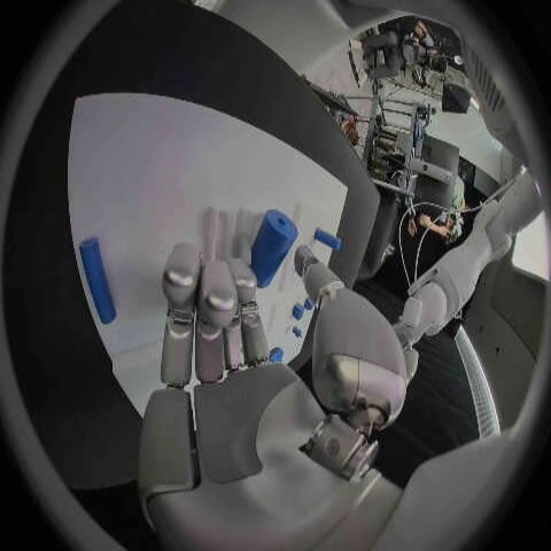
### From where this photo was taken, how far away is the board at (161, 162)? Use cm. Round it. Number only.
8

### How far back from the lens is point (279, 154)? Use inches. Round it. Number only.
6

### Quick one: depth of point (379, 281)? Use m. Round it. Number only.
2.60

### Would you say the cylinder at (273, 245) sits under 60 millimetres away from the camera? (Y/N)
N

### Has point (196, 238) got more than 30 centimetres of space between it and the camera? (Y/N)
N

